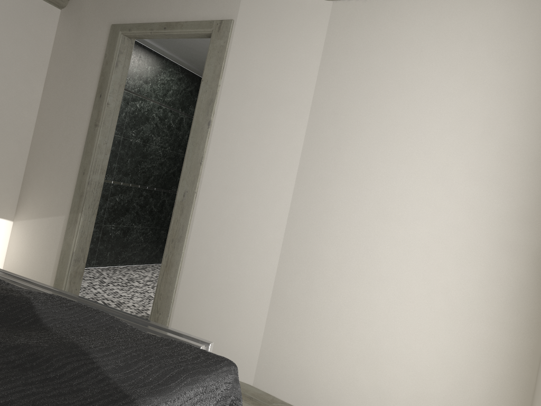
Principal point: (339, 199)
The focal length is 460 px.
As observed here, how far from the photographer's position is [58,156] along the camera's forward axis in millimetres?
4349

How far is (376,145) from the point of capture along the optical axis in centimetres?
289

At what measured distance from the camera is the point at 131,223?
6.05m

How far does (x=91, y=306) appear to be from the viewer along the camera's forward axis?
231cm

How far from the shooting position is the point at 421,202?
270cm

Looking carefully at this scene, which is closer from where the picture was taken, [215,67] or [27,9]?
[215,67]

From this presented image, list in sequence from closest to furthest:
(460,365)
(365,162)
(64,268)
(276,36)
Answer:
(460,365)
(365,162)
(276,36)
(64,268)

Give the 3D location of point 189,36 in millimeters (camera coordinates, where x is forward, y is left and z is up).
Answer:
(3739, 1216, 1322)

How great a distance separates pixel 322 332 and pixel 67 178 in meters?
2.91

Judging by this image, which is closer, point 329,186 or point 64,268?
point 329,186

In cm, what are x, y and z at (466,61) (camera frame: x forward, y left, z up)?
(268, -74, 80)

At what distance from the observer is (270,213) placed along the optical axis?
320 cm

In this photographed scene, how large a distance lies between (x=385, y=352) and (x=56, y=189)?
346 centimetres

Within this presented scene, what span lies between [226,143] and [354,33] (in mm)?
1192

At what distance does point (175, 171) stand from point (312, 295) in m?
4.40

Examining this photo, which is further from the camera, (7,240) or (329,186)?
(7,240)

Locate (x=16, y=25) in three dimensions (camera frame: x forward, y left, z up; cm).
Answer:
(428, 300, 161)

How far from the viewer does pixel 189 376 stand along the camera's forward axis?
46.6 inches

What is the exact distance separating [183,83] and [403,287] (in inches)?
198

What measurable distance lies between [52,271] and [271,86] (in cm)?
272

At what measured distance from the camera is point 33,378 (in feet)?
3.27

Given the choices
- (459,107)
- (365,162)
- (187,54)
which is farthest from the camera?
(187,54)

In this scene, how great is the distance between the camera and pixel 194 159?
3.45 m
